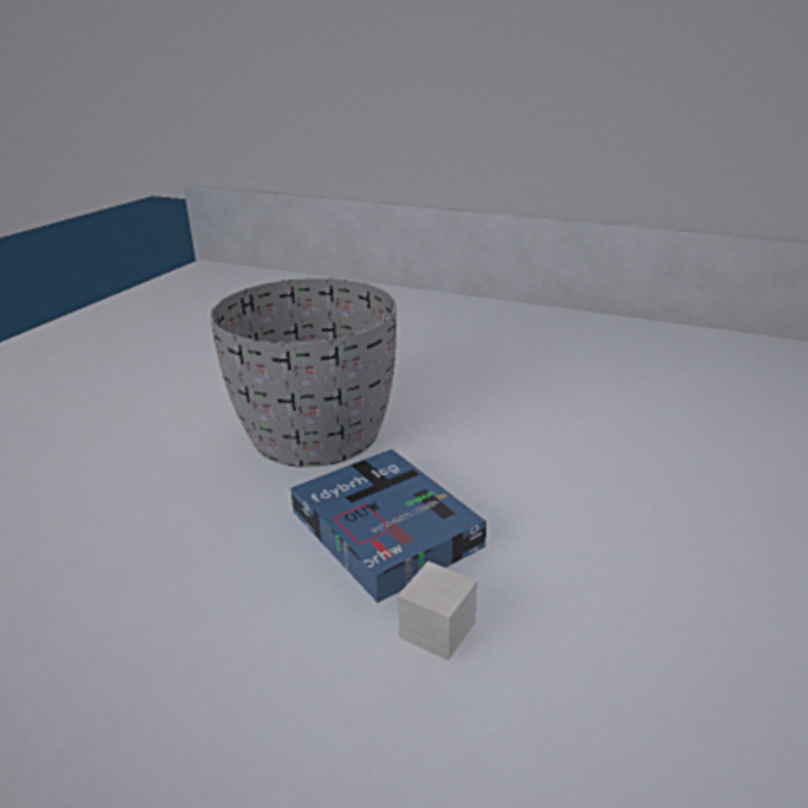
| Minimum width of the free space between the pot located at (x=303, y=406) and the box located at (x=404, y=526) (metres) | 0.043 |
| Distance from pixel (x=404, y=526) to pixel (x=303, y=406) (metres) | 0.189 |
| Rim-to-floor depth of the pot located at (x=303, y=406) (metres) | 0.169 |
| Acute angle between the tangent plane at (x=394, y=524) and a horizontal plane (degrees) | 0 |
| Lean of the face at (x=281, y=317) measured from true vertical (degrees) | 4 |
